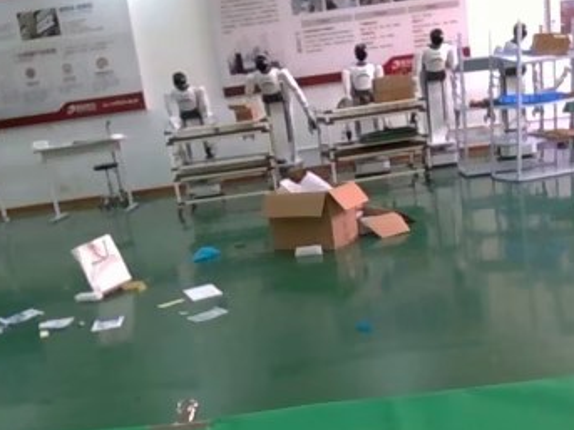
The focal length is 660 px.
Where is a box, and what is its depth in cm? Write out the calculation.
Location: (303, 218)
Opposite edges: (269, 223), (356, 214)
Span in pixels = √((356 − 269)² + (223 − 214)²) = 87 px
Real span ≈ 58.7 cm
Depth = focal length × real span / span in pixels = 660 × 58.7 / 87 = 445.3 cm
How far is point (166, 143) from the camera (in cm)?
621.9
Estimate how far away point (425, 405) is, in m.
0.738
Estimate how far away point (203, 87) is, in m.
6.398
